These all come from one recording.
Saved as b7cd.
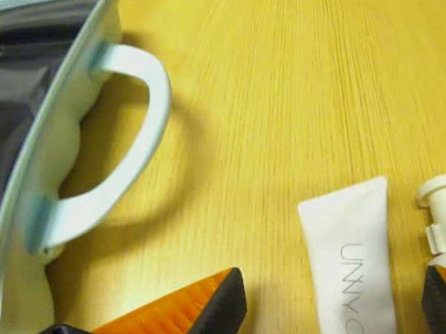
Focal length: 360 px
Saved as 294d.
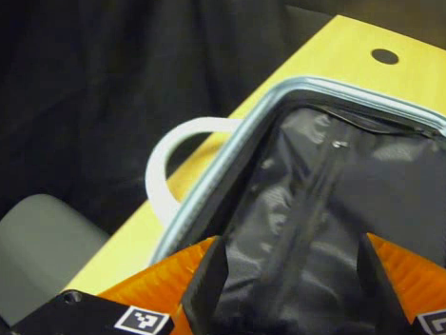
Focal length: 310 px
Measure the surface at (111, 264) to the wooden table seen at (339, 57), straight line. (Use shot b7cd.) ~270 mm
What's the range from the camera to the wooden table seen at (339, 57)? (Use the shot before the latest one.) ~299 mm
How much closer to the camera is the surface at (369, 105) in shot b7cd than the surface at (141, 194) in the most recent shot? 675 mm
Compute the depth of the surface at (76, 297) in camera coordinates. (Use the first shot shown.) ~193 mm
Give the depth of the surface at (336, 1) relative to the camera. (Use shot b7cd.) ~359 mm
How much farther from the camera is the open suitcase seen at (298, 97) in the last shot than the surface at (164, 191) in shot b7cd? 99 mm
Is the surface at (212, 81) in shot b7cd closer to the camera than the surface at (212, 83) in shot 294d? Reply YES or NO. YES
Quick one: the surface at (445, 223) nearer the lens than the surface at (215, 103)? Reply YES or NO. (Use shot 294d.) YES
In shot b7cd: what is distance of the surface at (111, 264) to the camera ~205 mm
